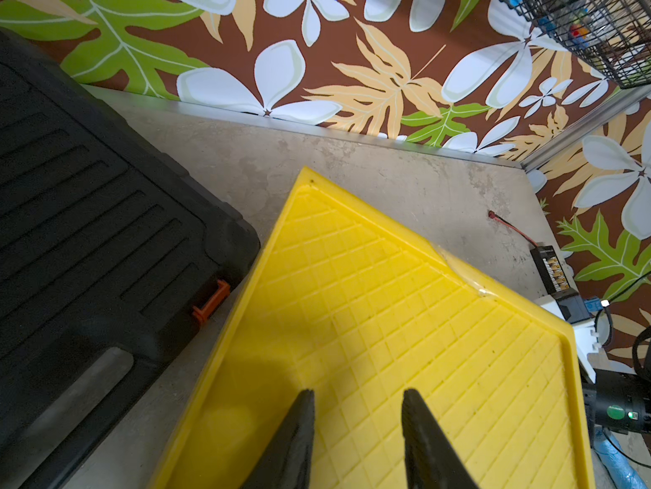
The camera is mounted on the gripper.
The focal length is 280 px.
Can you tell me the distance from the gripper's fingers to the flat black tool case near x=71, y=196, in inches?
9.9 in
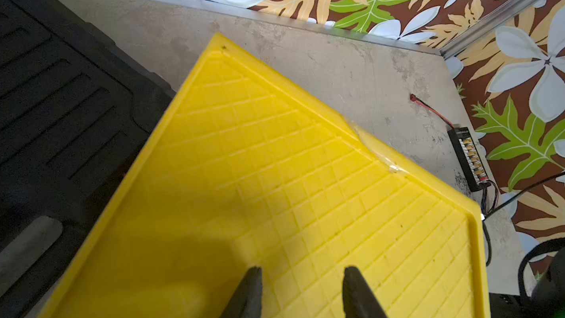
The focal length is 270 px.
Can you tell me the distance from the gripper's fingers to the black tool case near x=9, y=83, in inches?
9.7 in
